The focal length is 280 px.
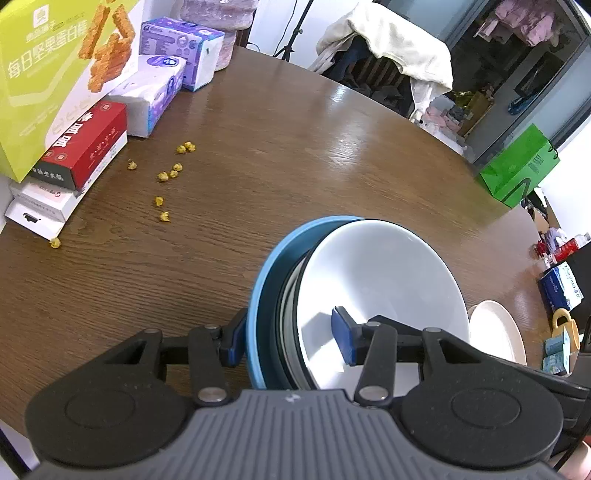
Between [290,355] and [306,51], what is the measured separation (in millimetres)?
1847

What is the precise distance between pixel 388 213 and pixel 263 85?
0.341 metres

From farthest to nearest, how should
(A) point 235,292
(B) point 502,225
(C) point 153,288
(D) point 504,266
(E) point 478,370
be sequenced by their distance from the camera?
1. (B) point 502,225
2. (D) point 504,266
3. (A) point 235,292
4. (C) point 153,288
5. (E) point 478,370

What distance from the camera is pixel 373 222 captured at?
0.145 meters

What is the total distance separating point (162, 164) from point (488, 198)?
0.841m

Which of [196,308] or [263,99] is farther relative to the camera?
[263,99]

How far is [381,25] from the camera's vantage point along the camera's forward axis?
0.938m

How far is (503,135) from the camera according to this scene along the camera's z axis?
77.10 inches

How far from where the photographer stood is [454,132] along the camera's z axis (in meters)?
3.268

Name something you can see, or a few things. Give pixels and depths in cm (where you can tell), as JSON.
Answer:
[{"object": "blue bowl", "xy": [259, 307]}, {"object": "red box", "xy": [85, 148], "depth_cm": 19.6}, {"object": "white bowl", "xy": [384, 281], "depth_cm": 16.8}, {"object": "brown wooden worktop", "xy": [296, 148], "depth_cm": 40.1}, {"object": "green bag", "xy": [517, 166], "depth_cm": 61.2}]

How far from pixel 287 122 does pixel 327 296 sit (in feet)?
1.183

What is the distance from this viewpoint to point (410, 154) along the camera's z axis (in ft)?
1.841

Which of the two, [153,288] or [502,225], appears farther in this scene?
[502,225]

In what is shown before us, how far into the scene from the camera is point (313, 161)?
39.9 centimetres

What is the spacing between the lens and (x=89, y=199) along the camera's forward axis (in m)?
0.236

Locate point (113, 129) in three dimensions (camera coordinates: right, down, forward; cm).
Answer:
(-19.6, -12.8, 23.3)

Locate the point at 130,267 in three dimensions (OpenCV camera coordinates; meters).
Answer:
(-0.153, 0.020, 0.225)

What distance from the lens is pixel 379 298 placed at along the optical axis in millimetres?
172
